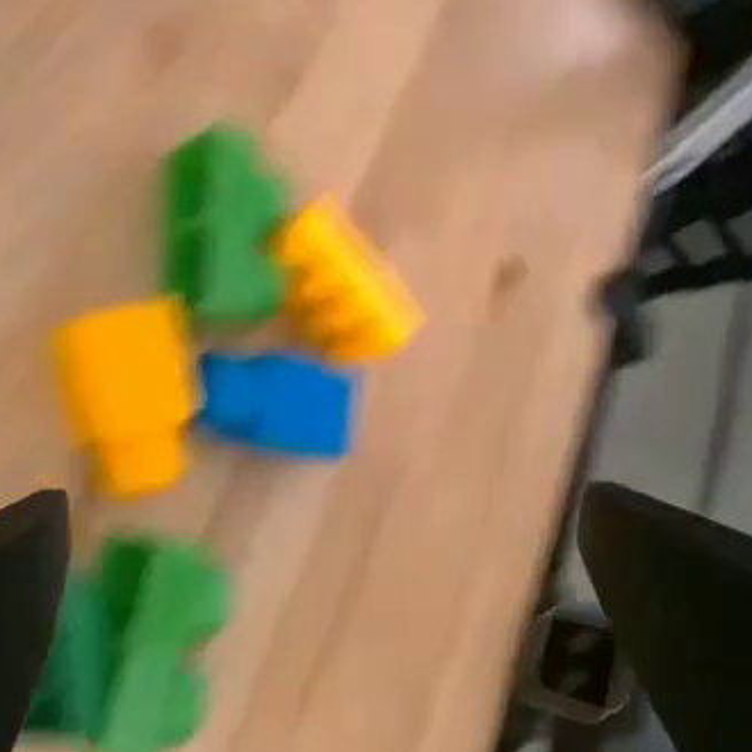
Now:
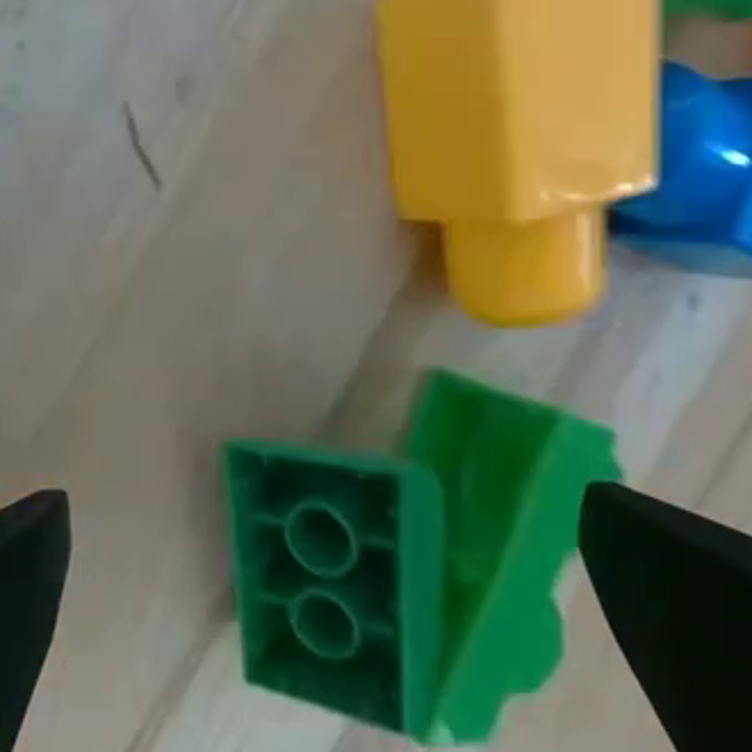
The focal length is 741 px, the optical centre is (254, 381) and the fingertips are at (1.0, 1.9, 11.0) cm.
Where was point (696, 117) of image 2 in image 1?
[224, 379]
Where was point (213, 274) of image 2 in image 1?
out of view
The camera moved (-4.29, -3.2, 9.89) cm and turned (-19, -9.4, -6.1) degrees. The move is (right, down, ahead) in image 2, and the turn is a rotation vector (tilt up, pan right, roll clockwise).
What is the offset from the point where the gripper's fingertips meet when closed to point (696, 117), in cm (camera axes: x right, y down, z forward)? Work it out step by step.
Same point in image 1: (224, 379)
Lens distortion: small
Corrected for the turn = (224, 379) rotated by (19, 9.4, 6.1) degrees = (363, 126)
Disparity in x = 363 − 696 = -333 px
Pixels from centre = 363 − 254 = 109 px
Depth = (focal length × move right − pixels from centre × move ahead) ÷ disparity = (741 × (-4.29) − 109 × 9.89) ÷ (-333) = (-3178.89 − 1078.01) ÷ (-333) = -4256.9 ÷ (-333) = 12.8 cm
Right of the camera = (x − centre x) × depth ÷ focal length = (696 − 254) × 12.8 ÷ 741 = 7.6 cm
Down from the camera = (y − centre y) × depth ÷ focal length = (117 − 381) × 12.8 ÷ 741 = -4.6 cm
From the fingertips = (right, down, depth) − fingertips = (7.6, -4.6, 12.8) − (1.0, 1.9, 11.0) = (6.6, -6.5, 1.8) cm
Between the fingers? no
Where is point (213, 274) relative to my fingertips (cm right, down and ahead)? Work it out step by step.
Same point in image 1: out of view, so can't triangulate
Depth ≈ 12.3 cm
Right of the camera = (x − centre x) × depth ÷ focal length = (213 − 254) × 12.3 ÷ 741 = -0.7 cm
Down from the camera = (y − centre y) × depth ÷ focal length = (274 − 381) × 12.3 ÷ 741 = -1.8 cm
From the fingertips = (right, down, depth) − fingertips = (-0.7, -1.8, 12.3) − (1.0, 1.9, 11.0) = (-1.7, -3.7, 1.3) cm
Between the fingers? no
